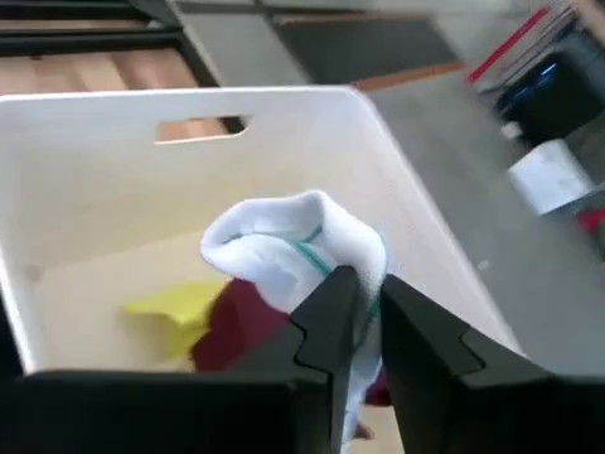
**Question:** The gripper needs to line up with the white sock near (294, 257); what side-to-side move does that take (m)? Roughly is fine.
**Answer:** Best guess: 0.02 m left.

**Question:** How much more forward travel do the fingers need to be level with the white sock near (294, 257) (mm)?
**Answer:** That'd be 13 mm.

